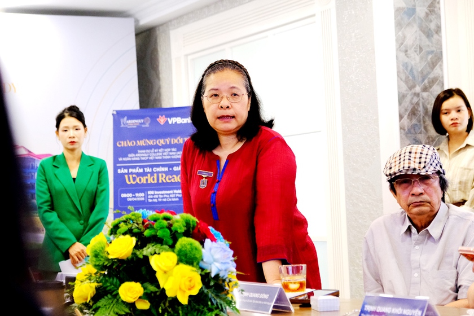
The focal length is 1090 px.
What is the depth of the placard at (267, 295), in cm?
317.3
